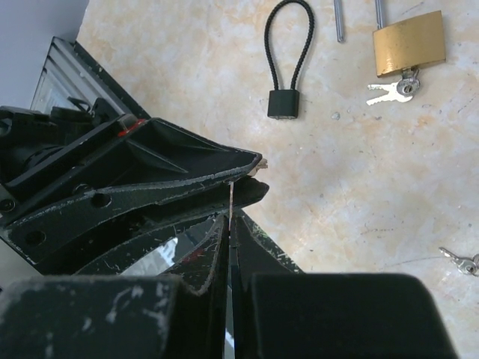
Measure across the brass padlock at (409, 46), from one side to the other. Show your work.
Actual size ≈ 4.5 cm
Edges: (403, 21), (414, 66)
Size in pixels = sqrt((414 - 403)^2 + (66 - 21)^2) = 46 px
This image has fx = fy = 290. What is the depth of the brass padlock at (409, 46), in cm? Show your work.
Distance = focal length * actual size / size in pixels = 290 * 4.5 / 46 = 28.4 cm
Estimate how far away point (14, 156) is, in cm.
20.3
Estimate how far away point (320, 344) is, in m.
0.030
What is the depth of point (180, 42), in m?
0.431
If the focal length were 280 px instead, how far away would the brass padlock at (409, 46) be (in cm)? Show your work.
Distance = focal length * actual size / size in pixels = 280 * 4.5 / 46 = 27.4 cm
